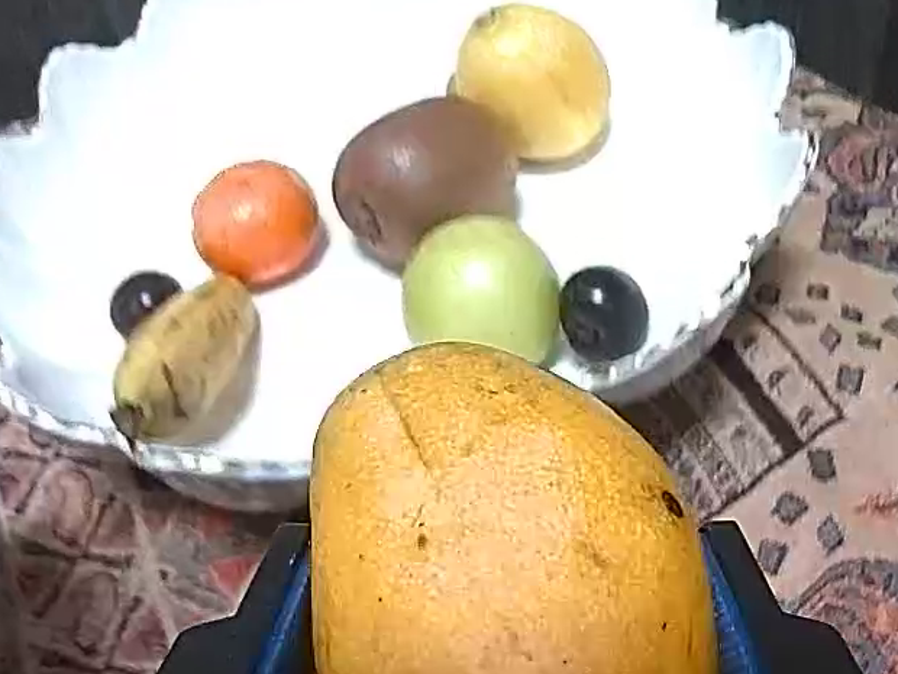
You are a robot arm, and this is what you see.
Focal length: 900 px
Input: Is the orange at (x=255, y=216) narrow enough to fit between fingers with a 9 centimeters opening?
[A] Yes
[B] No
Output: [A]
Input: To place the orange at (x=255, y=216) at the horizontal centre of the image, should we move it left or right?
[A] right
[B] left
Output: [A]
Input: Must the white scalloped bowl at (x=271, y=65) go left or right to be in the horizontal centre of the picture?
[A] left
[B] right
Output: [B]
Input: quick one: in the image, would the orange at (x=255, y=216) go down or up to get to the white scalloped bowl at (x=271, y=65)?
[A] up
[B] down
Output: [A]
